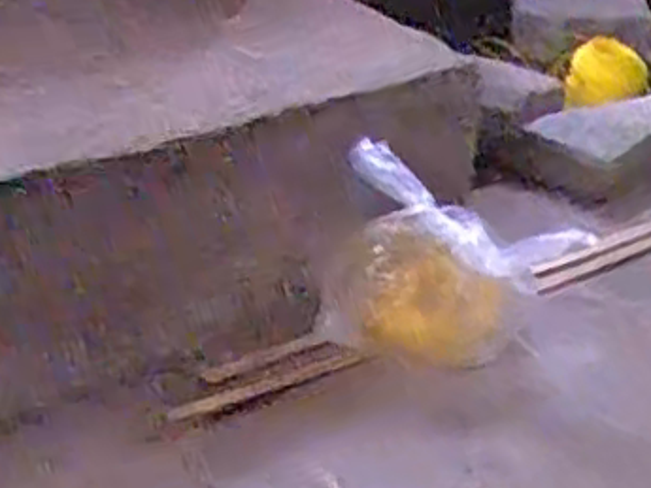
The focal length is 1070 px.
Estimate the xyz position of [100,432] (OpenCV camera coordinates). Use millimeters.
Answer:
(-163, 141, 809)

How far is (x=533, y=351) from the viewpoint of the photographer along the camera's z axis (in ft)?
2.885

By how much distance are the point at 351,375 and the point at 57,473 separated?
0.780ft

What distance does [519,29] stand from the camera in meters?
1.441

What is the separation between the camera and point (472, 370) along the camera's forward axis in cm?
88.1

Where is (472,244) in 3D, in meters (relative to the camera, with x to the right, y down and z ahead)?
(0.120, 0.000, 0.856)

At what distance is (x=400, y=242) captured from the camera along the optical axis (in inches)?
33.41

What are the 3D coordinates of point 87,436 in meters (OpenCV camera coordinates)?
(-0.172, 0.143, 0.804)

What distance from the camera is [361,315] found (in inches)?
34.24

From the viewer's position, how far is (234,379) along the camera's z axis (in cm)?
87.2

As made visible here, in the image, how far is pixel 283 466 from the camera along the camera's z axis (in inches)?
30.96

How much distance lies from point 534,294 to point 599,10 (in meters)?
0.656

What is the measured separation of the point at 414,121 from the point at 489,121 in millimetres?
83

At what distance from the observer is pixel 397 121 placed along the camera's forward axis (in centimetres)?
99.7

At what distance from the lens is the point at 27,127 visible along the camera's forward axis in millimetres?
886
